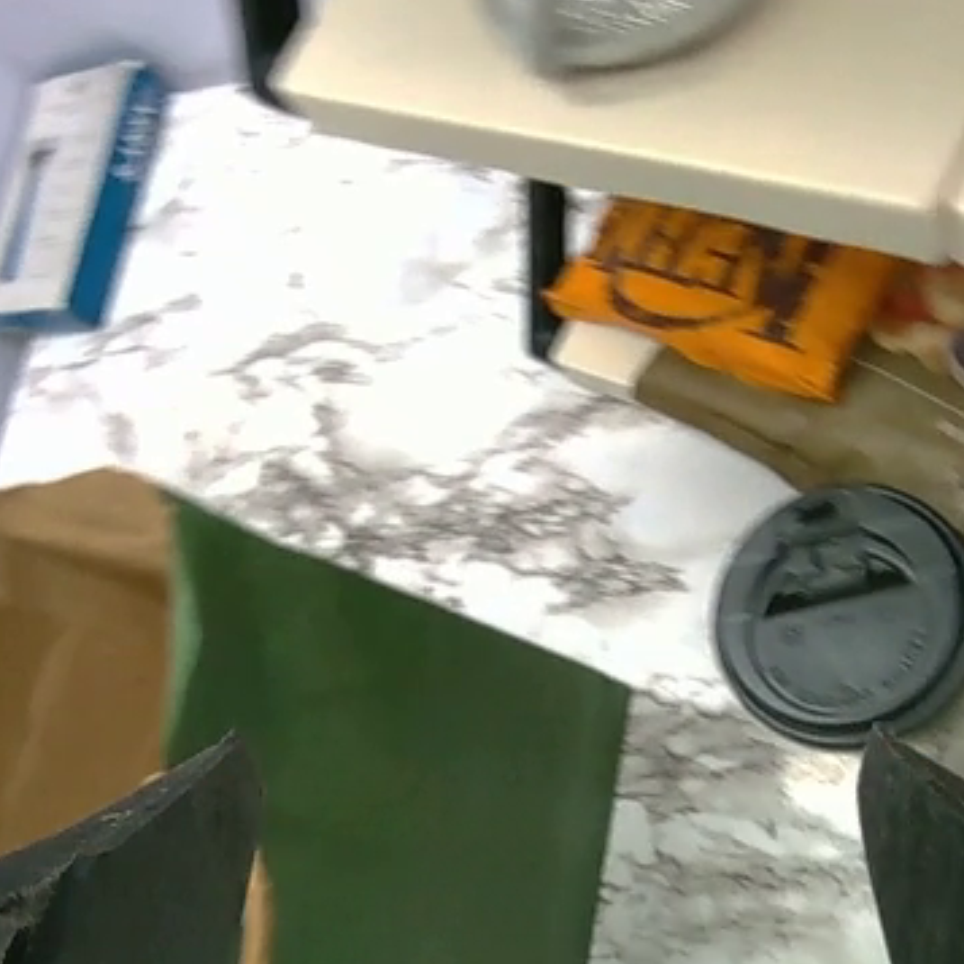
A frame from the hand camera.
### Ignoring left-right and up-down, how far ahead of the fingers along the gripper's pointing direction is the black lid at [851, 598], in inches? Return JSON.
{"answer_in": 5.8}

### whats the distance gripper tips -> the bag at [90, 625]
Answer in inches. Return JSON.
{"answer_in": 9.7}

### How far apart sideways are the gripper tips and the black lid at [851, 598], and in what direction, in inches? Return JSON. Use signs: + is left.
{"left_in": -3.5}

